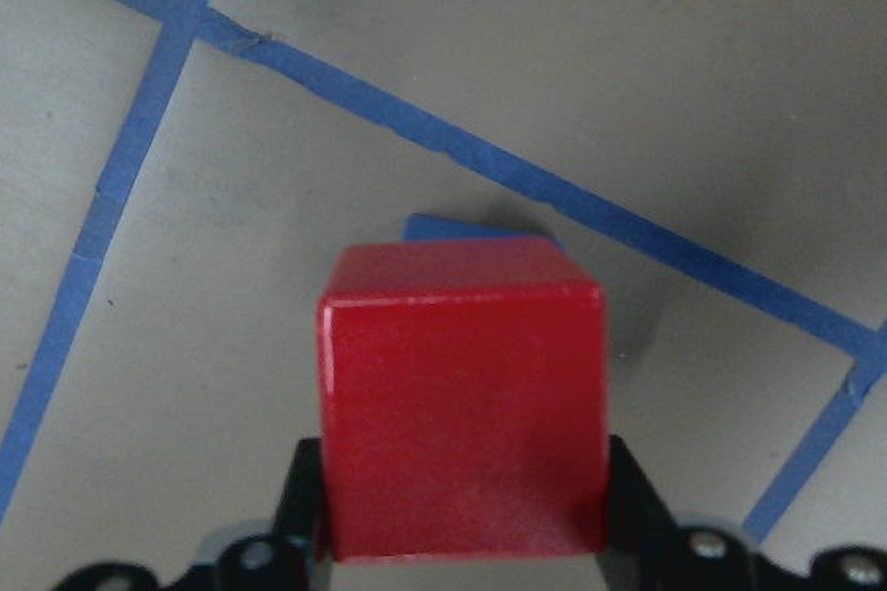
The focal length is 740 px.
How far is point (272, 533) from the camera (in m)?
0.118
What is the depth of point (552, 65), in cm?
21.5
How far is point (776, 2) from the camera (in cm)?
20.8
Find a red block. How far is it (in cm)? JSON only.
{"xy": [461, 347], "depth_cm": 12.5}
